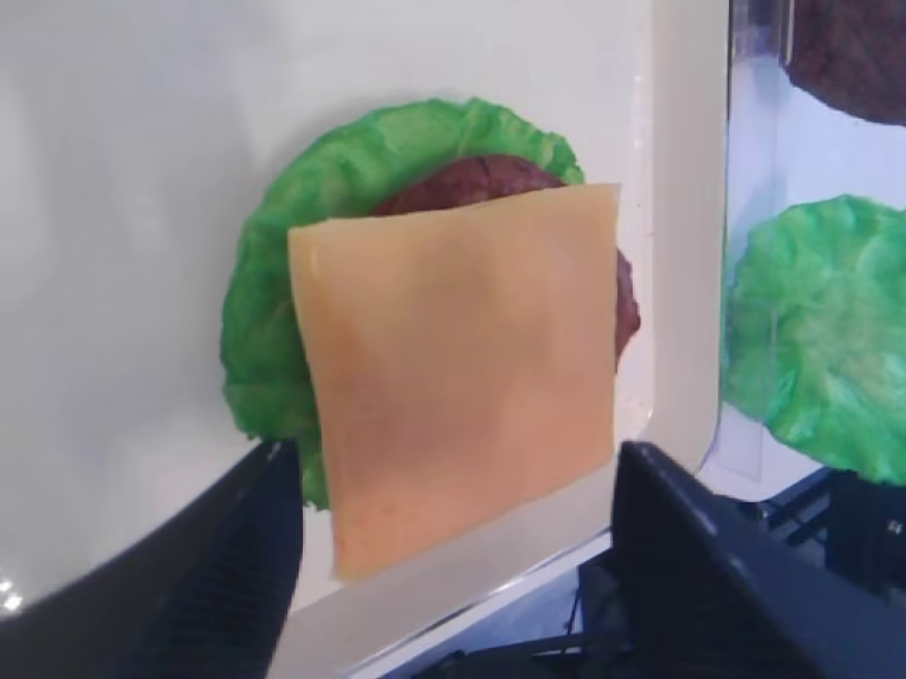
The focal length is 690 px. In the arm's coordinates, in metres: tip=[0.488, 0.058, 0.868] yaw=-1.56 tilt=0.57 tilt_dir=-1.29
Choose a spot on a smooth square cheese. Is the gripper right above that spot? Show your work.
Smooth square cheese: at (462, 368)
Spot straight below the gripper: (374, 408)
Offset right in the picture ~ 0.021 m
Offset up in the picture ~ 0.005 m
Picture right, in the arm's axes = (cos(yaw), sin(yaw)) = (cos(-1.56), sin(-1.56)) = (0.011, -1.000)
Picture up, in the arm's axes = (-sin(yaw), cos(yaw)) = (1.000, 0.011)
Move = offset right * picture right + offset up * picture up = 0.021 * (0.011, -1.000) + 0.005 * (1.000, 0.011) = (0.005, -0.021) m
New position = tip + move = (0.488, 0.058) + (0.005, -0.021) = (0.493, 0.037) m
Length of the move = sqrt(0.005**2 + (-0.021)**2) = 0.022 m
Lined up (within 0.02 m)? 0.022 >= 0.02, so no
